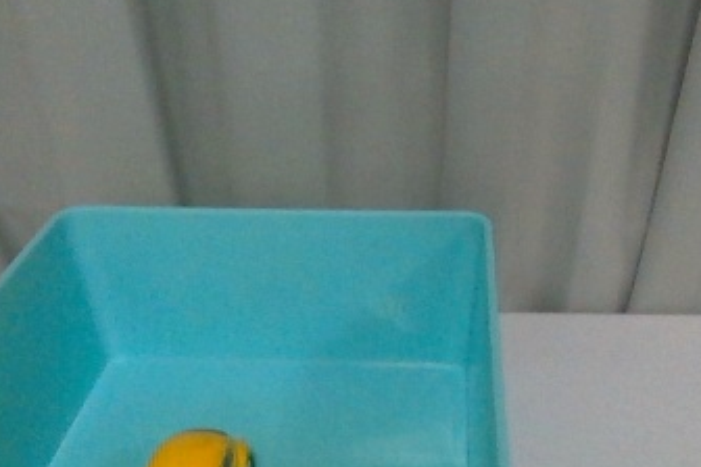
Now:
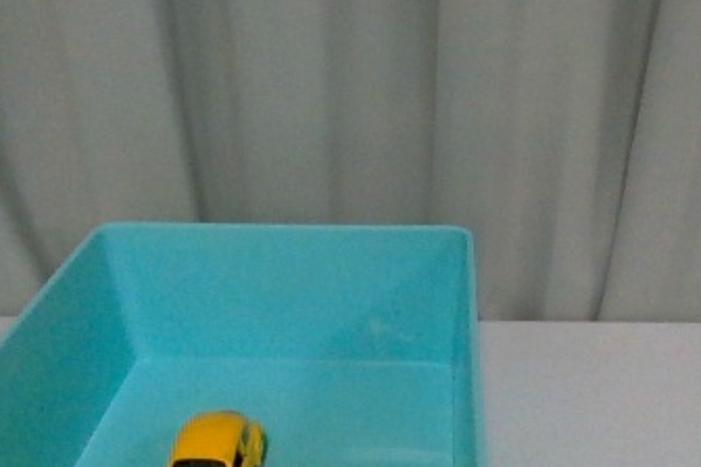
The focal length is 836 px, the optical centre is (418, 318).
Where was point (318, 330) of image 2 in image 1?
[314, 328]
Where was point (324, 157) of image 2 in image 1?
[321, 130]
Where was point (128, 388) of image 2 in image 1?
[100, 393]
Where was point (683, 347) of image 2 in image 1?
out of view
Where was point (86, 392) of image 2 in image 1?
[49, 402]
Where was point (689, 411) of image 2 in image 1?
out of view
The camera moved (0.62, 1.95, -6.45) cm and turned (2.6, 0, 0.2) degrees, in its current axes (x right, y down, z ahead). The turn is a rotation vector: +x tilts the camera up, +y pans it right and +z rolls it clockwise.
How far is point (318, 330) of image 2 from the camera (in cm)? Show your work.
In image 1: (314, 328)
Lens distortion: small
With the camera's turn undone = (314, 328) rotated by (-2.6, 0, -0.2) degrees = (314, 366)
Parallax in y = 366 - 330 = 36 px
Pixels from centre = 366 - 318 = 48 px
Depth = (focal length · move down - pixels from centre · move ahead) / parallax = (836 · 1.95 - 48 · (-6.45)) / 36 = (1630.2 - (-309.6)) / 36 = 1939.8 / 36 = 53.9 cm
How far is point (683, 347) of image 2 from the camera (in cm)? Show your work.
In image 1: out of view, so can't triangulate
Estimated depth ≈ 59.8 cm
